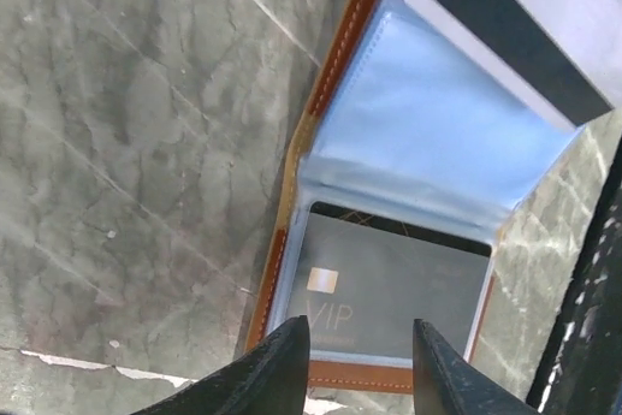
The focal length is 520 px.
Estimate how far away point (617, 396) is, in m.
0.300
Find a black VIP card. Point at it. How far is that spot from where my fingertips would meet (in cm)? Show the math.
Where the fingertips would meet: at (359, 331), depth ≈ 14.9 cm
Black VIP card: at (387, 273), depth ≈ 20.3 cm
Forward = object depth − fingertip depth = 20.3 − 14.9 = 5.4 cm
Right of the fingertips ≈ 0.9 cm
Down from the fingertips ≈ -1.6 cm
Distance = √(forward² + right² + down²) = √(5.4² + 0.9² + (-1.6)²) = 5.7 cm
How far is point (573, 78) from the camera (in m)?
0.144
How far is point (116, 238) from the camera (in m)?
0.165
